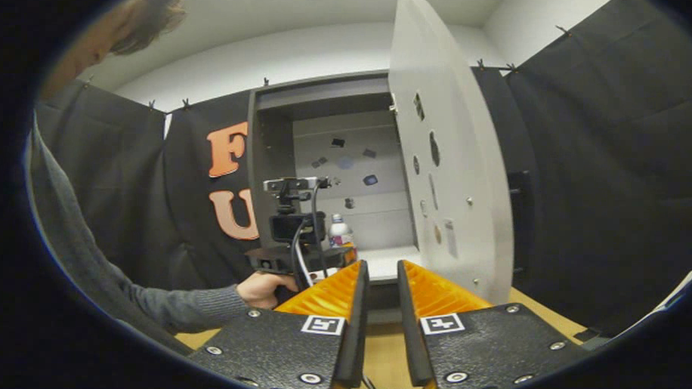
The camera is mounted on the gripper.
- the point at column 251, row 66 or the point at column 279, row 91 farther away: the point at column 251, row 66
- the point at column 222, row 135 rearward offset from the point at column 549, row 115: 0.448 metres
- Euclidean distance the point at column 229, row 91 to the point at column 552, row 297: 2.210 metres
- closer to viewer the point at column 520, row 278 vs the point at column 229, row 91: the point at column 520, row 278
